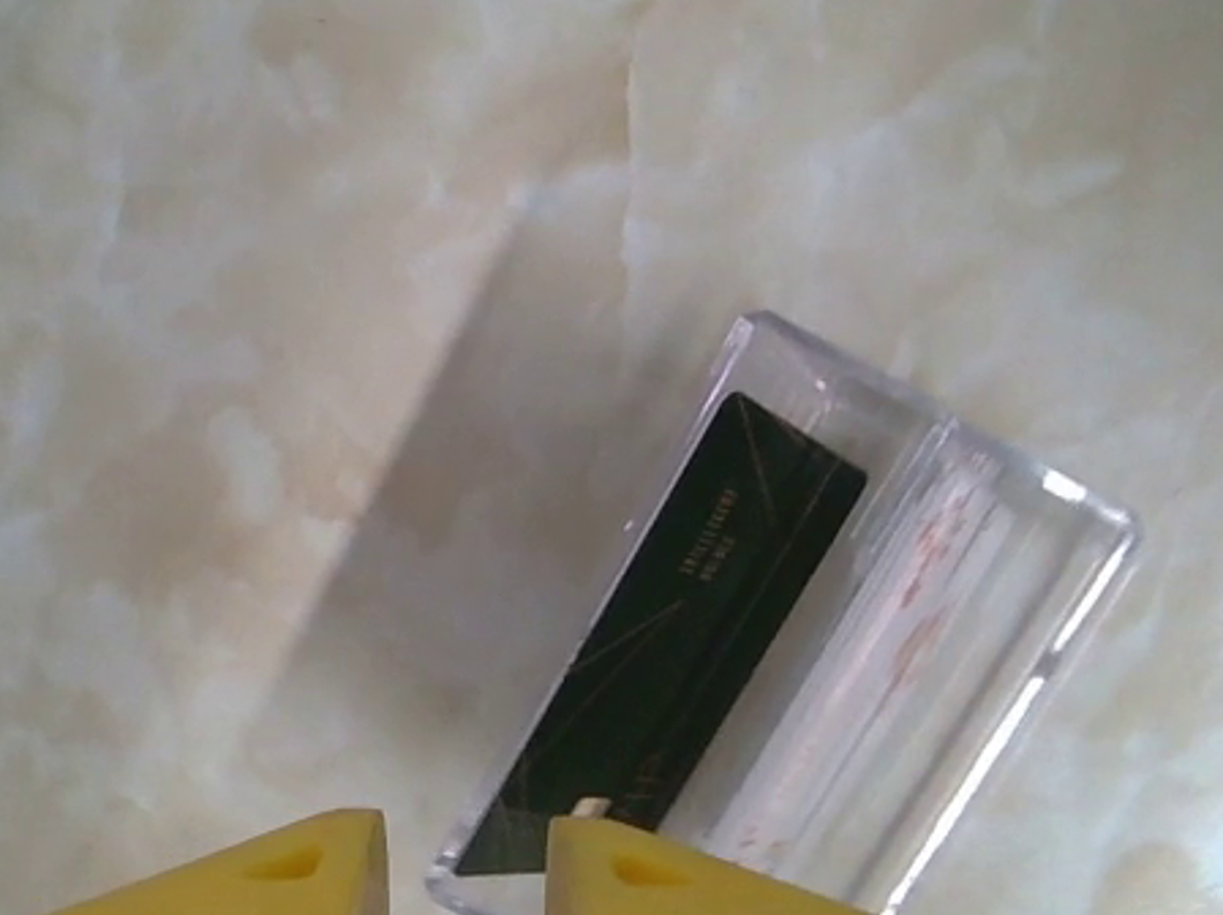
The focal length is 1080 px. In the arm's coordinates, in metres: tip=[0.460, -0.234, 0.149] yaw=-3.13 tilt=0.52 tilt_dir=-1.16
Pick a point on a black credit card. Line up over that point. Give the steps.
Black credit card: pixel (709, 614)
Where the gripper would land: (565, 711)
Gap right in the image ≈ 0.022 m
Gap up in the image ≈ 0.013 m
Image right, in the arm's axes = (cos(yaw), sin(yaw)) = (cos(-3.13), sin(-3.13)) = (-1.000, -0.012)
Image up, in the arm's axes = (-sin(yaw), cos(yaw)) = (0.012, -1.000)
Move = gap right × image right + gap up × image up = 0.022 × (-1.000, -0.012) + 0.013 × (0.012, -1.000) = (-0.022, -0.013) m
New position = tip + move = (0.460, -0.234) + (-0.022, -0.013) = (0.438, -0.247) m
Length of the move = √((-0.022)² + (-0.013)²) = 0.026 m
Lined up before the move (within 0.02 m)? 0.026 ≥ 0.02, so no
